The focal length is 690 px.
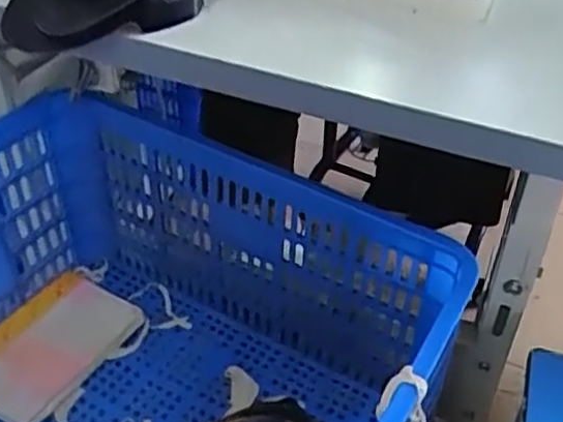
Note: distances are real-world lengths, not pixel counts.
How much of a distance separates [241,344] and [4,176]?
0.376 meters

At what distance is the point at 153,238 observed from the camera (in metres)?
1.023

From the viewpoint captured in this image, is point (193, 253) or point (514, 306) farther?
point (193, 253)

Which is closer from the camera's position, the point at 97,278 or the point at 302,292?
the point at 302,292

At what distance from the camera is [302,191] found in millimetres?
778

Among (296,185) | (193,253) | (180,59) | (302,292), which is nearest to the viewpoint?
(180,59)

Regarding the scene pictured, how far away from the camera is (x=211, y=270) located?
992 millimetres

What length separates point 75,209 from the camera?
3.456ft

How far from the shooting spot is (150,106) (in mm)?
865

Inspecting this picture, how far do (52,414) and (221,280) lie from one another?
0.264 metres

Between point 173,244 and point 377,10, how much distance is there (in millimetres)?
442

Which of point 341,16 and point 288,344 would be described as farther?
point 288,344

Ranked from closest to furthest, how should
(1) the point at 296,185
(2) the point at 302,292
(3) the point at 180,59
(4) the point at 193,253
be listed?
(3) the point at 180,59 < (1) the point at 296,185 < (2) the point at 302,292 < (4) the point at 193,253

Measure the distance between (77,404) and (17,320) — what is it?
151 mm

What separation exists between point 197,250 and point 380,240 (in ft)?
1.053

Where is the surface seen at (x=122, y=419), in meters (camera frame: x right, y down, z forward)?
(-0.192, 0.255, 0.892)

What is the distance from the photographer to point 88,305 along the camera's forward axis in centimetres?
100.6

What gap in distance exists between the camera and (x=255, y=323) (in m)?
0.990

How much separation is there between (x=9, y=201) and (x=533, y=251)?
65.6cm

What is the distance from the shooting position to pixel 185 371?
947mm

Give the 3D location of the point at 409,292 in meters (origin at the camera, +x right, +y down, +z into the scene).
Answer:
(0.147, 0.093, 0.784)

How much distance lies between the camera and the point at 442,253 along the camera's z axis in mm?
711

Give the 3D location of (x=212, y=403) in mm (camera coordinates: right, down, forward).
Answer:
(-85, 245, 910)
